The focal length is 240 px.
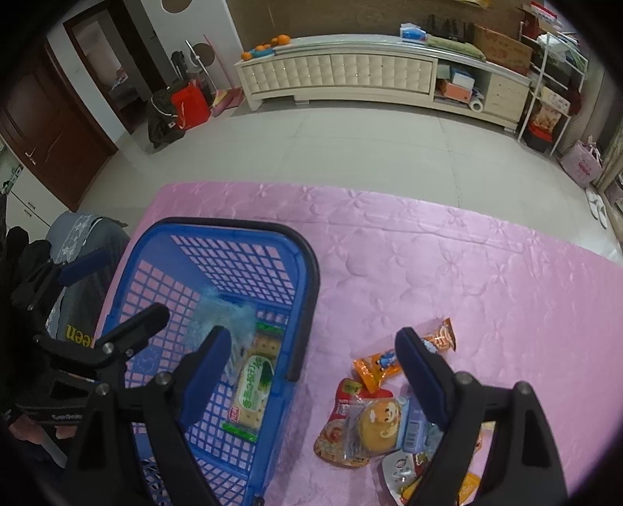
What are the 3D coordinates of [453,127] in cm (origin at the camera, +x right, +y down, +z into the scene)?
(74.2, -73.0, 94.5)

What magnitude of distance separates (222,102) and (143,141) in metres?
0.891

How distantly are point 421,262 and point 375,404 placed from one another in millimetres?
156

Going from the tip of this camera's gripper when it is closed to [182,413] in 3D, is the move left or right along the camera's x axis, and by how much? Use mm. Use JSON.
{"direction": "left", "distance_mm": 41}

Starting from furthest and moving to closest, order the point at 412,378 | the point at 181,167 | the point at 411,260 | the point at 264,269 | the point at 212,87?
the point at 212,87, the point at 181,167, the point at 411,260, the point at 264,269, the point at 412,378

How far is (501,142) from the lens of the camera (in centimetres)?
86.3

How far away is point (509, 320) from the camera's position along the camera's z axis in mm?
195

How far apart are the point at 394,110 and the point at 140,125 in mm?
2596

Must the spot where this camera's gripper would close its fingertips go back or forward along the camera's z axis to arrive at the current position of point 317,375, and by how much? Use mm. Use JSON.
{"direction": "forward", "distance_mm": 81}

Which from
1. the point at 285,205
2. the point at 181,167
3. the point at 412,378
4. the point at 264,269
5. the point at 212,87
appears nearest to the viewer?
the point at 412,378

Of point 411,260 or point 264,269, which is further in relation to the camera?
point 411,260

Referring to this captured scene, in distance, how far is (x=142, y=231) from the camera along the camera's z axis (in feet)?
1.132

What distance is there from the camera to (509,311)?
0.199m

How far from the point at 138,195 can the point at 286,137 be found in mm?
968

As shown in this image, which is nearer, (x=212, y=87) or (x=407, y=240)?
(x=407, y=240)

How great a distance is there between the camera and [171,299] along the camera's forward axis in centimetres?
21.6

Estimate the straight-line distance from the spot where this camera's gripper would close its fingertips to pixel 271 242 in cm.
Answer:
5.7

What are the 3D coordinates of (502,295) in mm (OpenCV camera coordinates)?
(219, 35, 209)

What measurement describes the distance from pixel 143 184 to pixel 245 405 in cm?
154.4

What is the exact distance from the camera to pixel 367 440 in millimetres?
153

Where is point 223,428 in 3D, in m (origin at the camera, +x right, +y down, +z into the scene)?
(-0.094, 0.173, 0.195)

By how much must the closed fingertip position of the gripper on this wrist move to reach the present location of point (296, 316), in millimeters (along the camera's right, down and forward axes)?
(-9, -11, -13)

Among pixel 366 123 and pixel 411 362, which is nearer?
pixel 411 362

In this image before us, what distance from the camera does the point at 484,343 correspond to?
7.55 inches

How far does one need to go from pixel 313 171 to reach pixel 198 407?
0.962 meters

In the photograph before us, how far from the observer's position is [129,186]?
121.9cm

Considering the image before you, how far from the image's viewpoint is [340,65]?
0.907m
